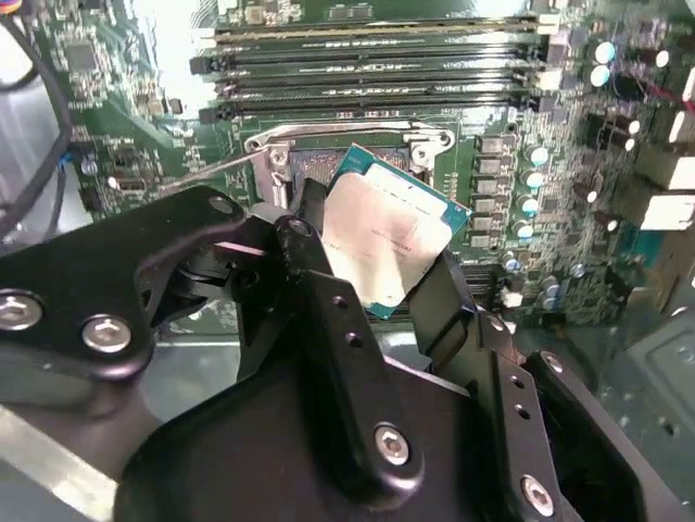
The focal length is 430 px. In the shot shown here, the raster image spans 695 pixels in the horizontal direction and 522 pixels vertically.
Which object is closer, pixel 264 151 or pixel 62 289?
pixel 62 289

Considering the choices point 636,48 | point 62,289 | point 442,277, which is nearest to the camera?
point 62,289

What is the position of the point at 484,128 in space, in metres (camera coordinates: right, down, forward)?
(0.068, -0.063, 0.210)

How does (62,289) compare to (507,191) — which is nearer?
(62,289)

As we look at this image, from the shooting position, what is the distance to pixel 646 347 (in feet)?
0.682

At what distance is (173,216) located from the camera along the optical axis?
0.095 metres

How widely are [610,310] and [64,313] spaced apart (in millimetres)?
287

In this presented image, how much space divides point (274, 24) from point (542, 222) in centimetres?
16.8

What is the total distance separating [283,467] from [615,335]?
0.853 ft

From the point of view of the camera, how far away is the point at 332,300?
0.089 meters

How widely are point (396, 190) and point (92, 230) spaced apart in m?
0.090

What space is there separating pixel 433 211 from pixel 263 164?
106 mm

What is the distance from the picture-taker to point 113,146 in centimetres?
21.7

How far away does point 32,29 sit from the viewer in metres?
0.191

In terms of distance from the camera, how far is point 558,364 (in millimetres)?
116

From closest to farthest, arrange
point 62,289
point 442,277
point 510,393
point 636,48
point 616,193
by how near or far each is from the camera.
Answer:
point 62,289 → point 510,393 → point 442,277 → point 636,48 → point 616,193

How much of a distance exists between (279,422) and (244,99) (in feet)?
0.565

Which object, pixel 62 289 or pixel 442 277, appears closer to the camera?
pixel 62 289

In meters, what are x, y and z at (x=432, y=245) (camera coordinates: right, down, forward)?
(0.030, -0.004, 0.148)

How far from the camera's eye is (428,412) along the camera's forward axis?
0.276 ft

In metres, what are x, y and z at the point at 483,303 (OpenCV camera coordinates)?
(0.082, 0.027, 0.256)

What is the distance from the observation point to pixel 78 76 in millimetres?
201

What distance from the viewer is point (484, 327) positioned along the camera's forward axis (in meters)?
0.119
